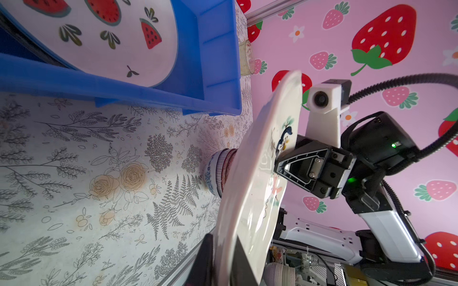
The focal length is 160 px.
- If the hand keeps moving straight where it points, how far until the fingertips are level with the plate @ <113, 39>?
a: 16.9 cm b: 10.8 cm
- a: 16.9 cm
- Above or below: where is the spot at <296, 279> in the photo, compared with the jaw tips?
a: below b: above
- a: below
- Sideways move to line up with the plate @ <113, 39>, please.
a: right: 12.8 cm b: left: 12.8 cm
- b: left: 12.8 cm
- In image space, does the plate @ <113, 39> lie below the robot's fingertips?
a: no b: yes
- a: no
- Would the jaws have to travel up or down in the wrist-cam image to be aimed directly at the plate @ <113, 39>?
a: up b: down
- a: up
